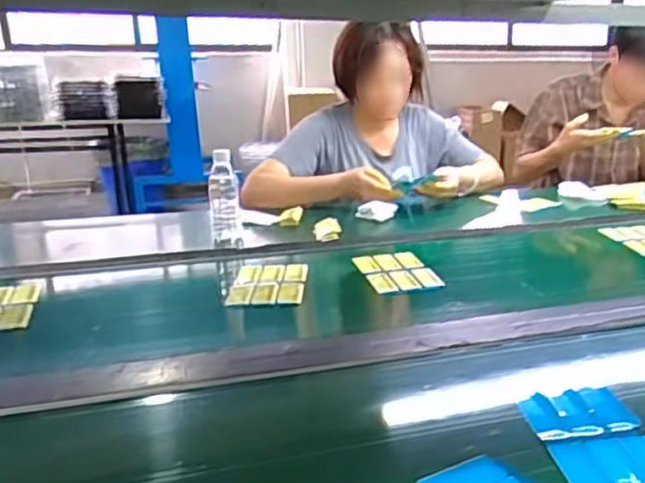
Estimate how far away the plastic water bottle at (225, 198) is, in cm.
137.5
